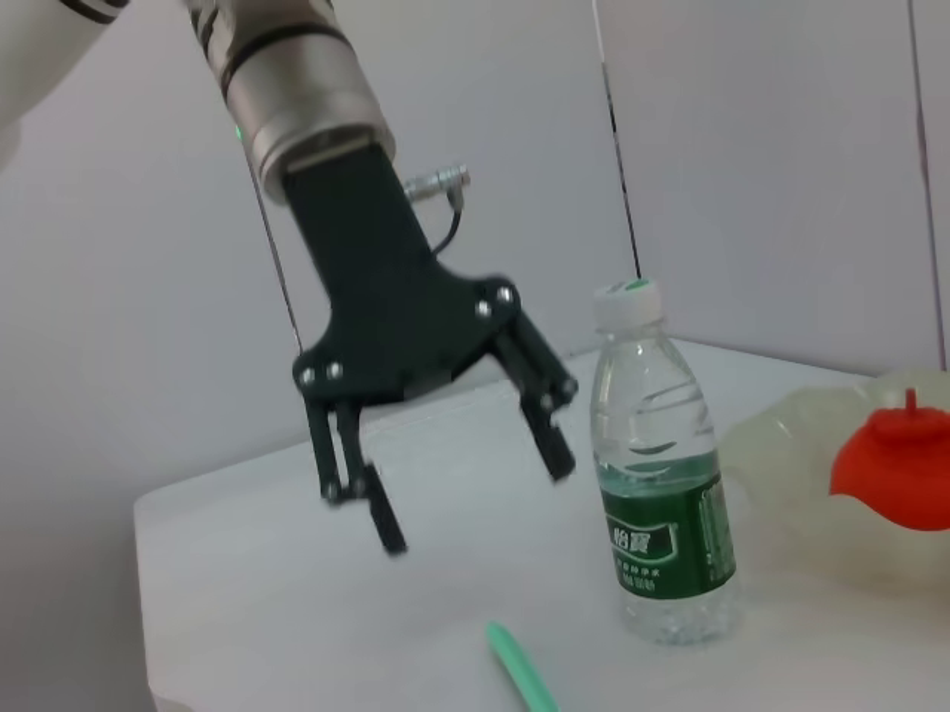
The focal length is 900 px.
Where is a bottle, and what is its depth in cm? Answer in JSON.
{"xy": [650, 426], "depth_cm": 42.3}
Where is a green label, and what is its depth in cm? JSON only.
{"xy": [671, 540], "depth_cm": 42.4}
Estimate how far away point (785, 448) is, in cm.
56.5
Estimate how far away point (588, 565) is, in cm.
55.0
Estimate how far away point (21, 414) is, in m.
0.864
